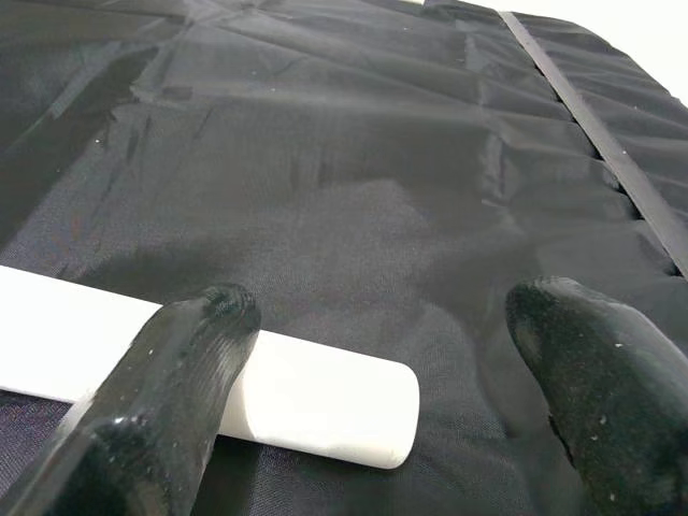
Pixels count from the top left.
Prompt: Which is closer to the camera if you compare pixel [161, 286] and pixel [440, 178]?
[A] pixel [440, 178] [B] pixel [161, 286]
Response: [B] pixel [161, 286]

Prompt: How far away does pixel [314, 84] sit from the point where this was shot?
[A] 0.264 meters [B] 0.537 meters [C] 0.130 meters
Response: [A] 0.264 meters

Prompt: What is the depth value of pixel [45, 343]?
[A] 0.053 meters [B] 0.100 meters [C] 0.187 meters
Response: [B] 0.100 meters

Prompt: Is it more than 0.41 meters from the camera to pixel [202, 220]?
[A] Yes [B] No
Response: [B] No

Prompt: What's the camera's distance to pixel [210, 247]?
[A] 0.350 meters [B] 0.160 meters [C] 0.073 meters [D] 0.765 meters
Response: [B] 0.160 meters

Prompt: Can you measure pixel [45, 343] to pixel [202, 220]?
[A] 0.078 meters [B] 0.037 meters
Response: [A] 0.078 meters

Prompt: Please give distance of pixel [161, 286] from pixel [210, 247].
[A] 0.010 meters [B] 0.022 meters
Response: [B] 0.022 meters

Prompt: the depth at pixel [522, 125]?
[A] 0.061 meters [B] 0.129 meters [C] 0.270 meters
Response: [C] 0.270 meters

